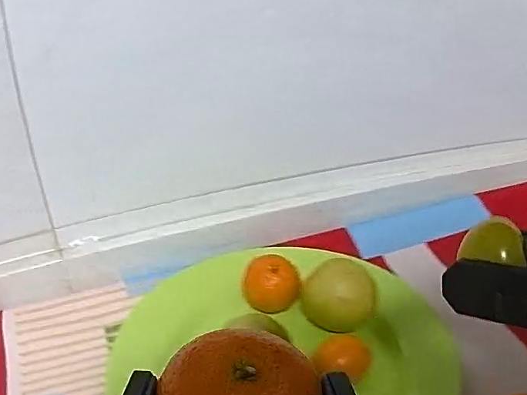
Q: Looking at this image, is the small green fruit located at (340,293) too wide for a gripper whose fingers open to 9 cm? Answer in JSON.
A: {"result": false}
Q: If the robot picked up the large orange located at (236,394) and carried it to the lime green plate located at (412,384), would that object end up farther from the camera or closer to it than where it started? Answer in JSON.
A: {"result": "farther"}
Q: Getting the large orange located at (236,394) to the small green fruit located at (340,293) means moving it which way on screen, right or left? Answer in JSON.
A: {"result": "right"}
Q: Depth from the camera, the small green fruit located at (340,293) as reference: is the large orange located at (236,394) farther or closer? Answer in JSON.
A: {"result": "closer"}
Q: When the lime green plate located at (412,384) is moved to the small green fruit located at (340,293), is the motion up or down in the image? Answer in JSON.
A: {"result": "up"}
